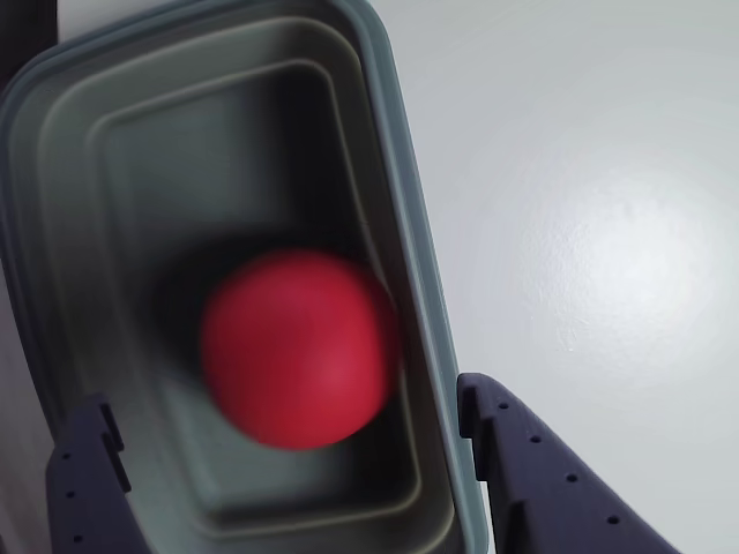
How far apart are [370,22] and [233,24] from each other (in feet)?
0.128

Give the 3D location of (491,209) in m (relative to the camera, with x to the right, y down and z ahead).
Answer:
(0.027, -0.023, 0.224)

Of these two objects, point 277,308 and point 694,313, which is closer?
point 277,308

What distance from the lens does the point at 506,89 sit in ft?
0.726

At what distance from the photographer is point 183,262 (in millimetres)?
208

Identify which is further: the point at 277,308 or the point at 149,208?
the point at 149,208

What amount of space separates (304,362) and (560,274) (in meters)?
0.110

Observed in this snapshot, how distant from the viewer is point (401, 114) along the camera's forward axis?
14.6 cm

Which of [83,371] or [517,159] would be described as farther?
[517,159]

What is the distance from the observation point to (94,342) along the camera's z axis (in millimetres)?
181

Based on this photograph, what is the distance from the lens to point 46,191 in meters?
0.162

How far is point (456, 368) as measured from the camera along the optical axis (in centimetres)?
15.7

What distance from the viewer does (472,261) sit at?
22.4 cm

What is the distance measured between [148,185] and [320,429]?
107 mm

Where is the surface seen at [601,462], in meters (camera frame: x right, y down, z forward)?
(0.073, 0.074, 0.229)

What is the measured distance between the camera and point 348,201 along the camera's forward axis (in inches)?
8.20

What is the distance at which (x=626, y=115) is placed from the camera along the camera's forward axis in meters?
0.222

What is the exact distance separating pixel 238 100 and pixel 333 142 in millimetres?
36

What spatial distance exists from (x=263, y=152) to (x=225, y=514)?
0.134m

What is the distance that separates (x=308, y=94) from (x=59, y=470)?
0.145 metres

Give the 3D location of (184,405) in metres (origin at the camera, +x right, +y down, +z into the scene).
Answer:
(-0.085, 0.048, 0.214)
